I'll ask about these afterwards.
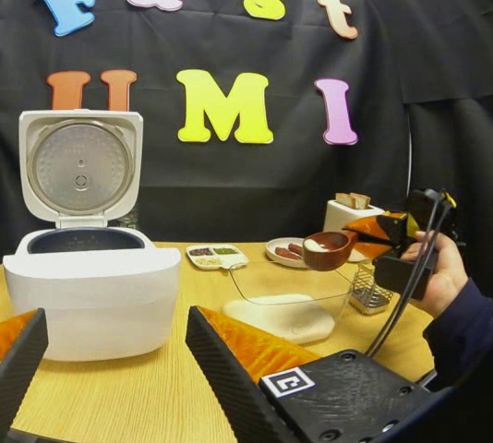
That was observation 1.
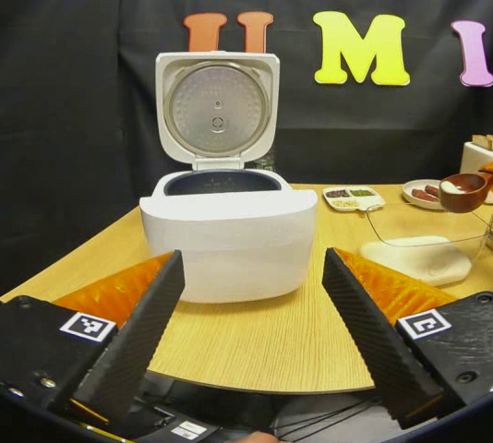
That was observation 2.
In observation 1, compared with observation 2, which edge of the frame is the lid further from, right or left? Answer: right
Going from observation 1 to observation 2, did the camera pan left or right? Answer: left
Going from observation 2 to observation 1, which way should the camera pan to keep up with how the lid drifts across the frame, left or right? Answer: left
